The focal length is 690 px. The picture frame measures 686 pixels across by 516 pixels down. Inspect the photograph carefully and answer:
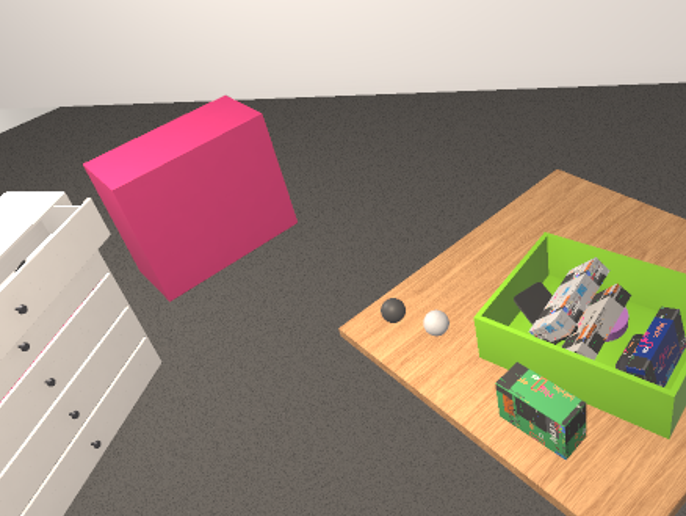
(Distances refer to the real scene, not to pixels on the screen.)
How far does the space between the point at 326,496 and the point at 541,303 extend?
3.730 ft

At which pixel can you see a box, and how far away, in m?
(569,301), 1.270 m

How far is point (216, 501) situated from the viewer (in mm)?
2277

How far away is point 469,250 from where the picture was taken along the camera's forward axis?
170.1 cm

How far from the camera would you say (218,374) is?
271.1 cm

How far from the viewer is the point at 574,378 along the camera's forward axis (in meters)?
1.262

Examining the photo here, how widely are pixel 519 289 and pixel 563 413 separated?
1.173ft

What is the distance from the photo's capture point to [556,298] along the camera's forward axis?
1335mm

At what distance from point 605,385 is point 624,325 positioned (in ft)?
0.686

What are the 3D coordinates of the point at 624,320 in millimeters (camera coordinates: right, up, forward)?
(584, -132, 1379)

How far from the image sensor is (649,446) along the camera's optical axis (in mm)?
1187

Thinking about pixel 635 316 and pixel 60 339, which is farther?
pixel 60 339

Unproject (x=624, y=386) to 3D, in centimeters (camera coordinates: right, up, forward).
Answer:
(49.9, -22.9, 118.1)

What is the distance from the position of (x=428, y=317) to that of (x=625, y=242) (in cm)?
53.3

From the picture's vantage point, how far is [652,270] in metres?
1.352

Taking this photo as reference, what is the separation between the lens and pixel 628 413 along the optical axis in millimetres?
1217
